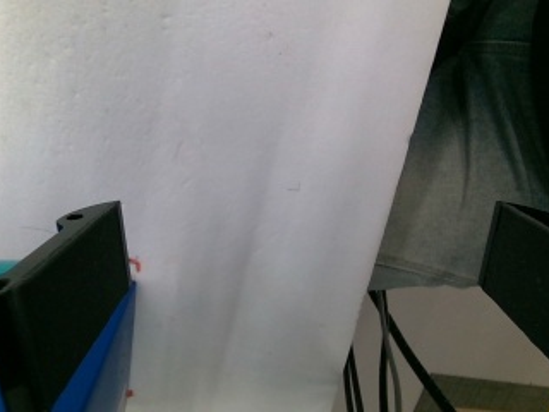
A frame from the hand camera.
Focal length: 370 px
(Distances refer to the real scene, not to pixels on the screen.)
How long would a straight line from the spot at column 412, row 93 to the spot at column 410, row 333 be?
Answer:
approx. 100.4 cm
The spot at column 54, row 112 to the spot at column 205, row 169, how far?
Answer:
approx. 7.9 cm
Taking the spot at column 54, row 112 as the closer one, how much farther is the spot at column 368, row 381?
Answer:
approx. 91.6 cm
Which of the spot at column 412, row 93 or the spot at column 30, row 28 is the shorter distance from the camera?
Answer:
the spot at column 30, row 28
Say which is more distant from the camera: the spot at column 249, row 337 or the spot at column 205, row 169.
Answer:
the spot at column 249, row 337
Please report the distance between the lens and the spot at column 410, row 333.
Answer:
approx. 105.9 cm
